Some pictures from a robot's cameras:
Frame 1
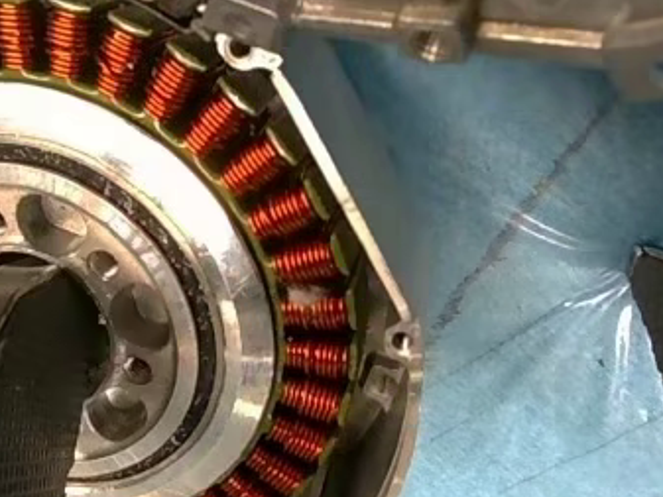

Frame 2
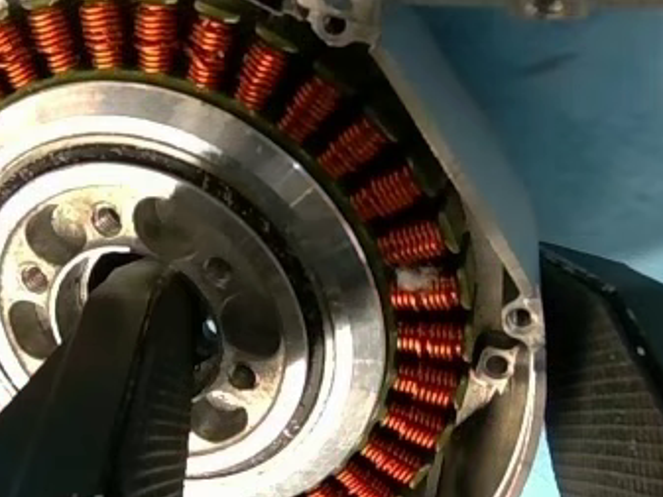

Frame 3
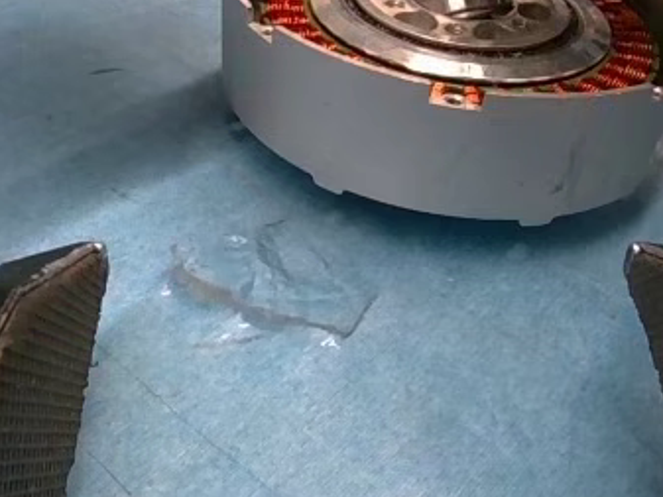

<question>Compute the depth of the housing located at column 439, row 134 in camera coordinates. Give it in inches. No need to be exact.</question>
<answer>5 in</answer>
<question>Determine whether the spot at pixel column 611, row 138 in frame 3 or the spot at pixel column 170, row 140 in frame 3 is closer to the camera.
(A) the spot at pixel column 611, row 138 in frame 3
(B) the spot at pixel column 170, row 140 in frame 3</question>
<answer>A</answer>
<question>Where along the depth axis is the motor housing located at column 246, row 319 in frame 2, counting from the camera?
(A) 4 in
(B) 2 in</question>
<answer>A</answer>
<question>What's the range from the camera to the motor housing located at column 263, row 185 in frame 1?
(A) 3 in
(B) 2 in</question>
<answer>A</answer>
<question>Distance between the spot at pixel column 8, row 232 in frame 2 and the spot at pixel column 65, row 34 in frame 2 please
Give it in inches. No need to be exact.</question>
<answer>1 in</answer>
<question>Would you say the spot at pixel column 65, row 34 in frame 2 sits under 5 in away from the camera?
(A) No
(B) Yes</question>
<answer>B</answer>
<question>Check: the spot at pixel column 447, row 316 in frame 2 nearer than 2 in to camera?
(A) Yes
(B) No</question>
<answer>B</answer>
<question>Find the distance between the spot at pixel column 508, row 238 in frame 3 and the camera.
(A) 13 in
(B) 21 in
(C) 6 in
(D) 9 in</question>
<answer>C</answer>
